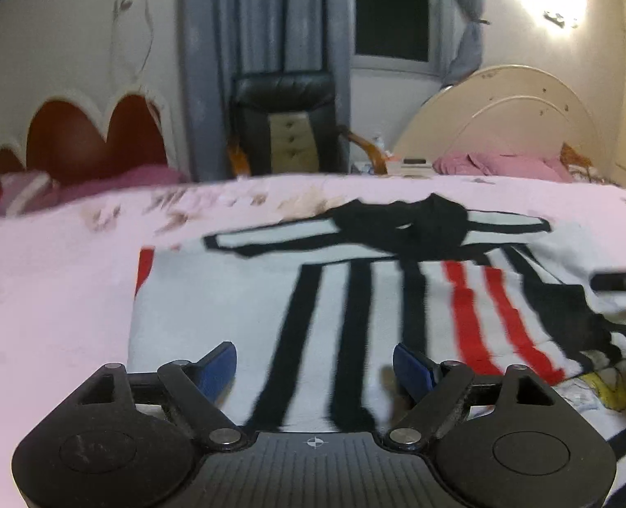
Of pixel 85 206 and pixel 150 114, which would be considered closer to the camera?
pixel 85 206

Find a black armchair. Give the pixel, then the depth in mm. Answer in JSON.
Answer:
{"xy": [286, 125], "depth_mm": 1209}

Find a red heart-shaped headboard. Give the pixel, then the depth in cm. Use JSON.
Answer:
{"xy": [89, 142], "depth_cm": 125.0}

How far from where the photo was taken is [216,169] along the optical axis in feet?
4.672

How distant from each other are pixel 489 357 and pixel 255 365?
0.134 meters

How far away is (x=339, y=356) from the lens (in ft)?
0.532

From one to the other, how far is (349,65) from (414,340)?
142.4cm

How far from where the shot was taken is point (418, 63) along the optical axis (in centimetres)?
139.9

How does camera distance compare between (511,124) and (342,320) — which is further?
(511,124)

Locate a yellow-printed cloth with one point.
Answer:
[607, 388]

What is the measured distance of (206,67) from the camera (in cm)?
116.1

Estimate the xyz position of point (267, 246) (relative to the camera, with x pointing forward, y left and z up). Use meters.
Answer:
(0.262, 0.039, 0.006)

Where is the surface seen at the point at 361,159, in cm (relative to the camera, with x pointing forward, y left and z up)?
(151.0, -24.5, 48.2)

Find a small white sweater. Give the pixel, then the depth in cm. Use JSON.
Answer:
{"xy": [348, 302], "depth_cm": 19.5}

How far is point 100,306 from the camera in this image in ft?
0.657

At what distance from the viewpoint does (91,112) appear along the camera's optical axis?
1191mm

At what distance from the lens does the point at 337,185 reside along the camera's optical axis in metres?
0.372

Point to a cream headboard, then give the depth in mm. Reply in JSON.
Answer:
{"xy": [500, 116], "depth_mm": 1453}

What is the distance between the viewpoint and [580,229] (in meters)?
0.272

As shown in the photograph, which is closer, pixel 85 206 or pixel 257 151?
pixel 85 206

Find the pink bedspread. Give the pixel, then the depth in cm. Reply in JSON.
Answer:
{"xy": [60, 277], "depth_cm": 23.4}

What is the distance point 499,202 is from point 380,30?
4.797 feet

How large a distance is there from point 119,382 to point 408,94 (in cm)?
176.2
